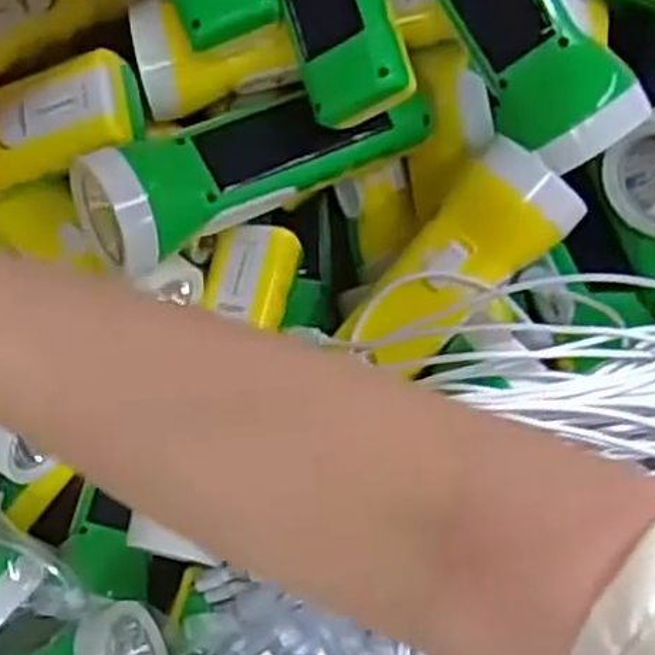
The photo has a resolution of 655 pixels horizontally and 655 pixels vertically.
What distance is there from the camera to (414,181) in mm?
475

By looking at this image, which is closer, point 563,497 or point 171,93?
point 563,497

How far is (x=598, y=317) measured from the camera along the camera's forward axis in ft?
1.382

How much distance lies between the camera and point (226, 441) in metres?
0.236

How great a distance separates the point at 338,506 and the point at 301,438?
0.78 inches

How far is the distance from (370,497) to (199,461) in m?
0.047

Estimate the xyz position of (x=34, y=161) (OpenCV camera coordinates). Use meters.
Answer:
(-0.130, -0.073, 0.406)

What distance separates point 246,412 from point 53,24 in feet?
0.861

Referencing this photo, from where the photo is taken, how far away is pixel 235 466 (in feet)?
0.778

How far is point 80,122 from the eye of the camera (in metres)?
0.392

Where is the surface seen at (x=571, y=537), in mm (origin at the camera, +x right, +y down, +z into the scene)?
(54, 47, 205)

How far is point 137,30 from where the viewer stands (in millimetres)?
416

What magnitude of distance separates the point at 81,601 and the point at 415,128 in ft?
0.869

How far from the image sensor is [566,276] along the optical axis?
42.4cm

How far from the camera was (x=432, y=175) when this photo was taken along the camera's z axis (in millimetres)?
455

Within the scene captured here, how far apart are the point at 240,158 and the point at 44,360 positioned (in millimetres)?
222

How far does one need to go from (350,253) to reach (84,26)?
0.566 ft

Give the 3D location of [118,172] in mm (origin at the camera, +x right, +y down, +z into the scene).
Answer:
(-84, -61, 368)

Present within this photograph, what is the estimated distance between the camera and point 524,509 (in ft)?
0.707
